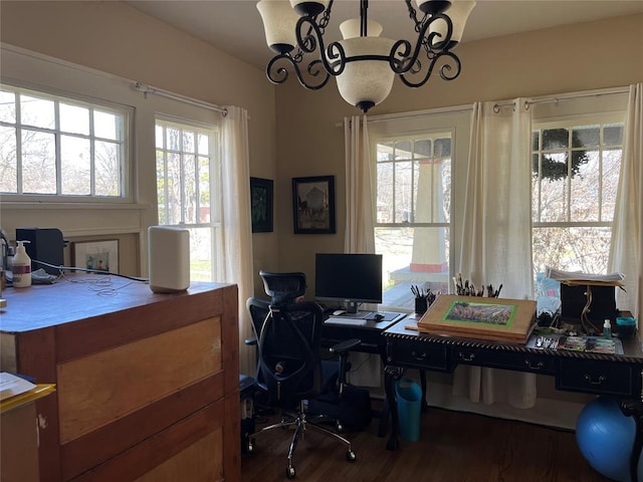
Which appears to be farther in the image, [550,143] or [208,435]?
[550,143]

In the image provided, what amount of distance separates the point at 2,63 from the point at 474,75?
113 inches

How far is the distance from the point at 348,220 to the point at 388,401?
144 centimetres

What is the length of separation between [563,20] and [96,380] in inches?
134

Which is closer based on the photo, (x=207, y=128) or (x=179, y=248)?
(x=179, y=248)

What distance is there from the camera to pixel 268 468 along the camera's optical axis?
2.79m

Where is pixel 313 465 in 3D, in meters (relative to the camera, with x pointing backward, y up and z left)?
(-2.81, -1.34, 0.04)

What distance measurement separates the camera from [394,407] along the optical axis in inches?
117

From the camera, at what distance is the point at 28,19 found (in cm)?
227

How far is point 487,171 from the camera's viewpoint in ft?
10.8

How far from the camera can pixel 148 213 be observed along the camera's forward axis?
9.63 ft

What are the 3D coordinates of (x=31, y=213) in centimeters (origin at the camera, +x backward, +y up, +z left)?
(-229, 13, 141)

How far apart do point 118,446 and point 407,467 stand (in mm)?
2185

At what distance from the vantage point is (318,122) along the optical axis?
400 cm

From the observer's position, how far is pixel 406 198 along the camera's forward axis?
3.74m

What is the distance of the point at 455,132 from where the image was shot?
3.50 metres

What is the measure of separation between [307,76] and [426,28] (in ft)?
8.38

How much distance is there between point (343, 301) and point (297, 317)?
103cm

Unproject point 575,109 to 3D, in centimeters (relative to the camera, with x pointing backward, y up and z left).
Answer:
(-312, 87, -168)

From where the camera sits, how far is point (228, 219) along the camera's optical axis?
3500 millimetres

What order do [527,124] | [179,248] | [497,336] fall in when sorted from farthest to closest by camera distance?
[527,124]
[497,336]
[179,248]

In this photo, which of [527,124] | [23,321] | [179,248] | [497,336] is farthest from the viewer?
[527,124]

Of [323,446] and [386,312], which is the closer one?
[323,446]
